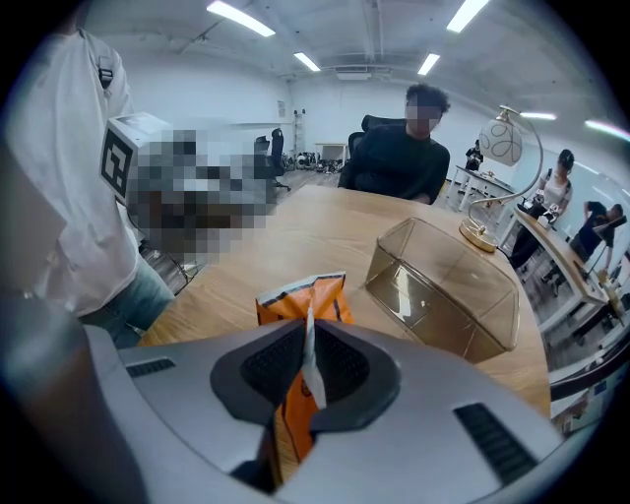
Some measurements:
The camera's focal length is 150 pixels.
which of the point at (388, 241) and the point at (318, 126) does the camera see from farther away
The point at (318, 126).
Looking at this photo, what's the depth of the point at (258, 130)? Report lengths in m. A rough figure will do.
Around 3.2 m.
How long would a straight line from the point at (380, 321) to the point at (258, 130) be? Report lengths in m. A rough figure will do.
Around 4.7 m.
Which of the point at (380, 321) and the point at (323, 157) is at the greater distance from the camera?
The point at (323, 157).
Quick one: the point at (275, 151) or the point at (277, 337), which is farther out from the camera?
The point at (275, 151).
